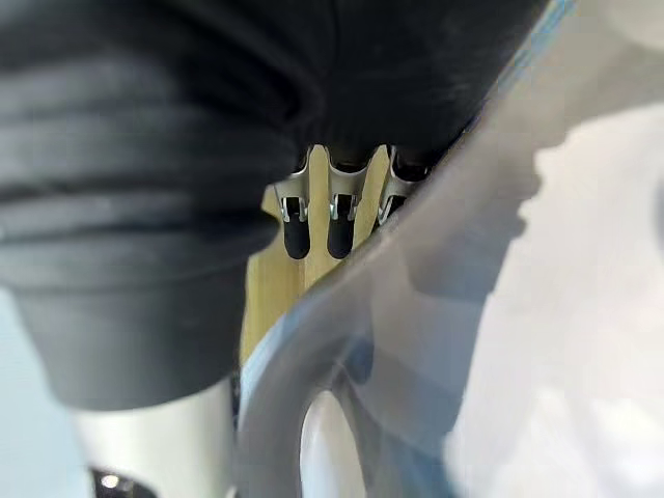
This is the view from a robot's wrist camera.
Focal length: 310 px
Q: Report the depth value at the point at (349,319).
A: Roughly 0.113 meters
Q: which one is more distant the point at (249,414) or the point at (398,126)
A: The point at (249,414)
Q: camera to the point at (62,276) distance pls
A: Roughly 0.041 meters
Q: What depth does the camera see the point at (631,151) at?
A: Roughly 0.112 meters
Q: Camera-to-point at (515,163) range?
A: Roughly 0.103 meters
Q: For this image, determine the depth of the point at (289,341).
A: Roughly 0.092 meters
